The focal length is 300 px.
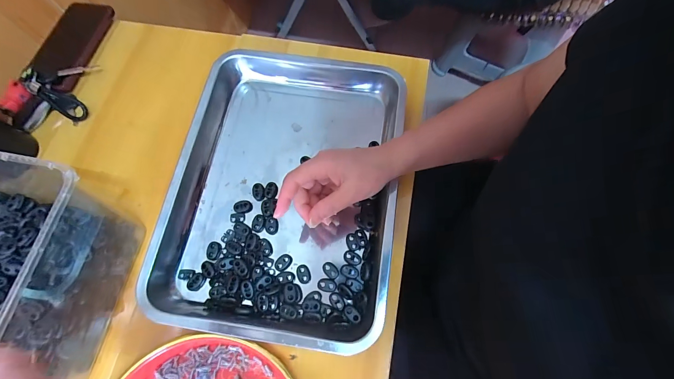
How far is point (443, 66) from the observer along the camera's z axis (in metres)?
1.174

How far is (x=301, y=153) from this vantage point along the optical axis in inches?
16.29

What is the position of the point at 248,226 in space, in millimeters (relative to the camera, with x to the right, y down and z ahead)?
(-112, 47, 384)

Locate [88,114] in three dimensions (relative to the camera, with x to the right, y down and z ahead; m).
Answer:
(-0.383, -0.115, 0.469)

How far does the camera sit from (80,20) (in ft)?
1.793

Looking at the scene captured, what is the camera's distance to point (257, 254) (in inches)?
14.31

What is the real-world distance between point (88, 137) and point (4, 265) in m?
0.198

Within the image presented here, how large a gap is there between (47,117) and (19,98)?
0.162 feet

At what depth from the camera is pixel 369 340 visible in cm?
30.5

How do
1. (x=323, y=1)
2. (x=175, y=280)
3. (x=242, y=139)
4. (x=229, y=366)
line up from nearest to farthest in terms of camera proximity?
(x=229, y=366), (x=175, y=280), (x=242, y=139), (x=323, y=1)

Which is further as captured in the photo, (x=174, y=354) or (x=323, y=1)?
(x=323, y=1)

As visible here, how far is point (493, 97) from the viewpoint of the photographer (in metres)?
0.371

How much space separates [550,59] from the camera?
345mm

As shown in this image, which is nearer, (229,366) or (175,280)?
(229,366)

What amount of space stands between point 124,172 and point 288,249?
0.282 meters

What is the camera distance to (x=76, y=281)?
353 mm

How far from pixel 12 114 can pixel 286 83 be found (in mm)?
432

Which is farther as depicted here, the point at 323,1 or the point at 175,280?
the point at 323,1

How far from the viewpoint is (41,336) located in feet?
1.078

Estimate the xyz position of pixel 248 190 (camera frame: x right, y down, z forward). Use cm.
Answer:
(-11.5, 0.1, 39.9)

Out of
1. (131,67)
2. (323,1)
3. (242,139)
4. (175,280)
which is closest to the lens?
(175,280)

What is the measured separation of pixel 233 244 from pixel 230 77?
0.243 meters

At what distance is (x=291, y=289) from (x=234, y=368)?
100 mm
